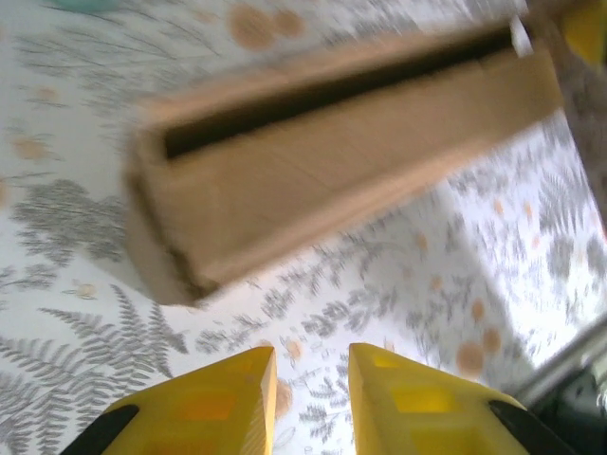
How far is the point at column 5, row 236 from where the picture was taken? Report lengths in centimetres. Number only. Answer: 23.6
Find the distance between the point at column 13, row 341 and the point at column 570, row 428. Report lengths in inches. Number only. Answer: 20.1
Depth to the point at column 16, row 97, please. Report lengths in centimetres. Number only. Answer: 25.1
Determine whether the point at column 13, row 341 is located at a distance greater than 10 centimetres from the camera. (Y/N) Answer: Y
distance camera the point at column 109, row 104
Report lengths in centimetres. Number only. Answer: 27.7
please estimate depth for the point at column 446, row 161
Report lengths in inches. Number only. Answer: 7.6
